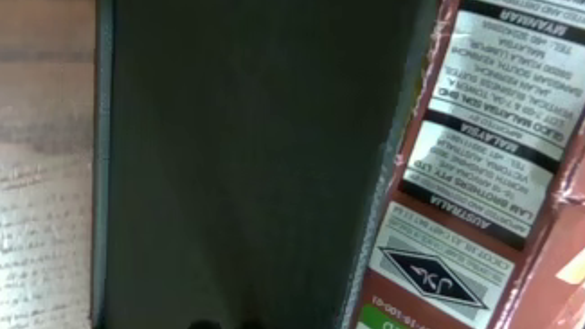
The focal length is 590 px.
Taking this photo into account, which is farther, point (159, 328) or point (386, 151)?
point (159, 328)

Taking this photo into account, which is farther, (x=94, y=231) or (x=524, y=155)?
(x=94, y=231)

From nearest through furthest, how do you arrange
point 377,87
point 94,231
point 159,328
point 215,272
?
1. point 377,87
2. point 215,272
3. point 159,328
4. point 94,231

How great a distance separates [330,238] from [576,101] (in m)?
0.034

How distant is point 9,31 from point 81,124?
28 mm

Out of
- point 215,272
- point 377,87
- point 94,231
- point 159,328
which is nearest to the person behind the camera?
point 377,87

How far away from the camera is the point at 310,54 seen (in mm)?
76

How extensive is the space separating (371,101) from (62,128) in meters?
0.084

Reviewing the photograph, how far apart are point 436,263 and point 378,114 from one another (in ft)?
0.085

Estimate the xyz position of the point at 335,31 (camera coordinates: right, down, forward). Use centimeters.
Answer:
(0.5, -1.6, 7.3)

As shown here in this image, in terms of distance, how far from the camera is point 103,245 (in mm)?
145

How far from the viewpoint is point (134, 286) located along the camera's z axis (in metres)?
0.133

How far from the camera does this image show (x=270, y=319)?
0.300 ft

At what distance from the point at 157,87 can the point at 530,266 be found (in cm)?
6.9

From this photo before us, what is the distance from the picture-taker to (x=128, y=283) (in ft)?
0.446

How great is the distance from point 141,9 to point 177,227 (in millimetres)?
42

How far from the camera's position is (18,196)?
13.0 cm

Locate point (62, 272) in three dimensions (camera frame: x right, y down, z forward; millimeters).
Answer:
(-60, 28, 148)

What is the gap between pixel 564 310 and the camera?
9.0 cm

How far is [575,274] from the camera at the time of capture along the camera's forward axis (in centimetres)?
8.7

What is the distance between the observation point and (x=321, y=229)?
0.081m

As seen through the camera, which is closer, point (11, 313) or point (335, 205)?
point (335, 205)

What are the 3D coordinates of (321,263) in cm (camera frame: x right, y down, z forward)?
(0.4, 1.4, 8.2)
